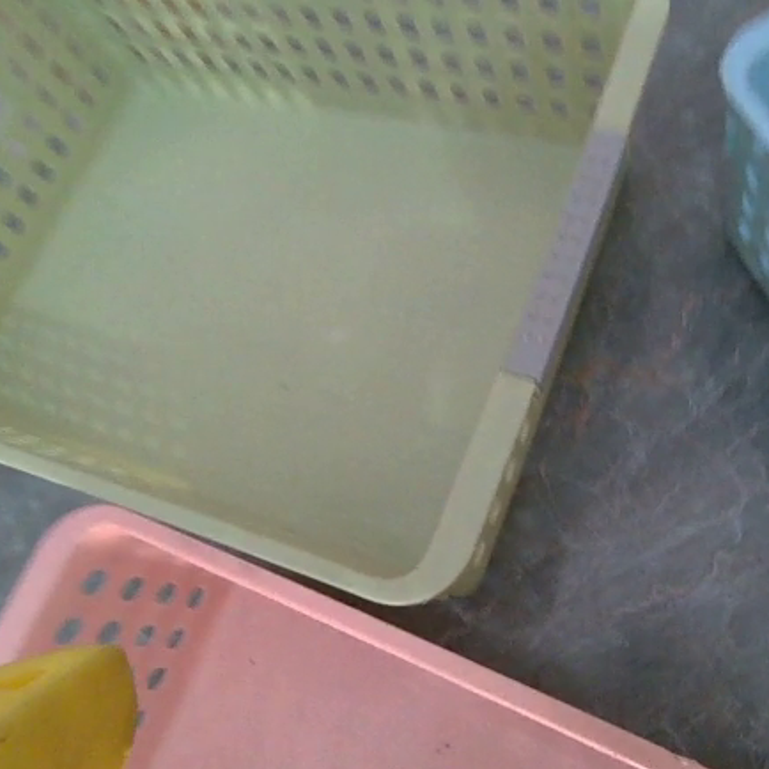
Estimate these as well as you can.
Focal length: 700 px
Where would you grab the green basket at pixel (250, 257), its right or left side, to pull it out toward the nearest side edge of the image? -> left
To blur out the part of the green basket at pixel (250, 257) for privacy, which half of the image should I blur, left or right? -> left
